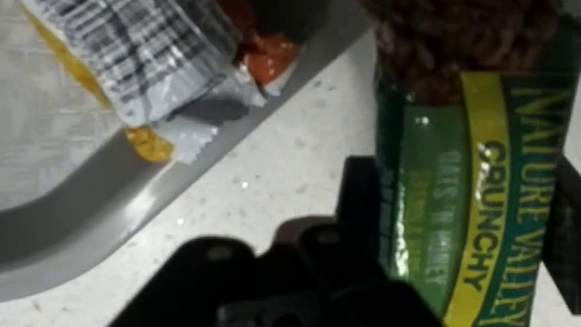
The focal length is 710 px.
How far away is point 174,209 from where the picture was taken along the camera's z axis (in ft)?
0.70

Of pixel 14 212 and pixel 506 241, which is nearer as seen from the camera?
pixel 506 241

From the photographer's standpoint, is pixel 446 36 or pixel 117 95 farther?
pixel 117 95

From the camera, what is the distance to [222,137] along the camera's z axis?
18.4 centimetres

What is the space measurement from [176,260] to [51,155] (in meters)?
0.09

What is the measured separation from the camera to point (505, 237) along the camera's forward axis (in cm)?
14.4

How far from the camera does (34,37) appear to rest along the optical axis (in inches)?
7.19

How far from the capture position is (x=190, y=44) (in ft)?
0.51

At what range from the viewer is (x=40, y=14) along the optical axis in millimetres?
154

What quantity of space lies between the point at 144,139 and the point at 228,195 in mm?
44

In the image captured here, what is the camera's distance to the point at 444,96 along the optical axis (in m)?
0.13

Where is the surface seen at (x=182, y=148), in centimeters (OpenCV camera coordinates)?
(-2.7, -0.4, 17.6)

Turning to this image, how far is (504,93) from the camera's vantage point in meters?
0.13

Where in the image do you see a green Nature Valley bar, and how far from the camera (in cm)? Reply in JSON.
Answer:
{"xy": [471, 157], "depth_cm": 13.7}

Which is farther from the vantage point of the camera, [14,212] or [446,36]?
[14,212]

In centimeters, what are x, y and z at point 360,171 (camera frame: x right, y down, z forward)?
(1.5, 0.2, 15.6)

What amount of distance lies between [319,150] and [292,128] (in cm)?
1.1

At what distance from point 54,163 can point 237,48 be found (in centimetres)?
6.8
